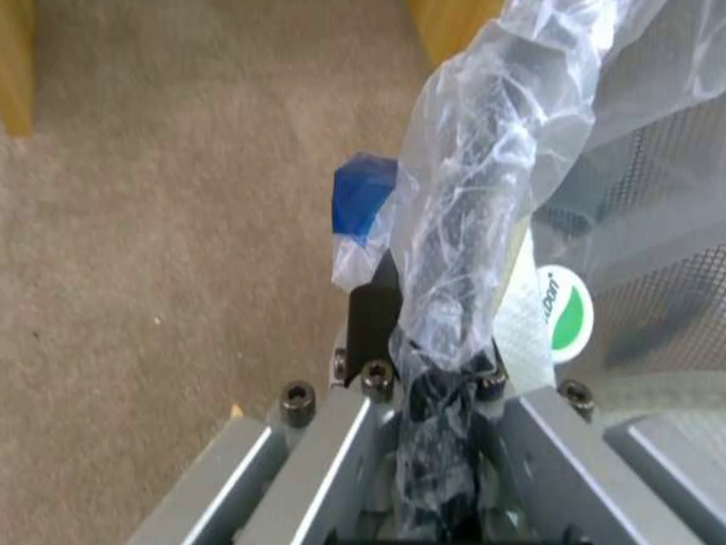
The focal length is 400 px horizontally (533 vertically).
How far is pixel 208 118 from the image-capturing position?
0.627 m

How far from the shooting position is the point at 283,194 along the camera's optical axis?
0.613 metres

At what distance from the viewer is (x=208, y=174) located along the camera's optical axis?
59.0 centimetres

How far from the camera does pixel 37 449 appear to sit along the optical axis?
40.9 cm

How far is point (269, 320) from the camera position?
0.531 meters

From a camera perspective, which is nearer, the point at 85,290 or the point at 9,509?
the point at 9,509

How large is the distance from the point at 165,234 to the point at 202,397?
0.583 feet

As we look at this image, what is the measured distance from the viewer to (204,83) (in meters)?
0.652

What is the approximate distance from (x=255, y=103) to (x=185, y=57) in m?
0.125

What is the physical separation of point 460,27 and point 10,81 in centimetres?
67.3

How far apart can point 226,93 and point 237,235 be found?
0.203 m

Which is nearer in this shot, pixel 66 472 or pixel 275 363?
pixel 66 472

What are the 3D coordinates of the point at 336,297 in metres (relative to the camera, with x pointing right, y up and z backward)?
(-0.035, -0.026, -0.570)

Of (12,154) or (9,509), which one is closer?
(9,509)

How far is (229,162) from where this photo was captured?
23.94 inches

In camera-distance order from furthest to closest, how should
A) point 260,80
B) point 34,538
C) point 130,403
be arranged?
point 260,80, point 130,403, point 34,538

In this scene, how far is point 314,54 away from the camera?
2.447 ft

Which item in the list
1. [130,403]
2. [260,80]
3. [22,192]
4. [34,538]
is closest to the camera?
[34,538]

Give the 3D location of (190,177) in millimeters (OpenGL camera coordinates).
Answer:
(-244, 101, -580)

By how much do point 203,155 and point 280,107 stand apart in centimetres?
14.4

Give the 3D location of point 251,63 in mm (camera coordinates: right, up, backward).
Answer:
(-189, 268, -696)

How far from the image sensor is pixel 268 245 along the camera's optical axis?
1.886 feet

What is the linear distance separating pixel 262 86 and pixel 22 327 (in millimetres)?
420
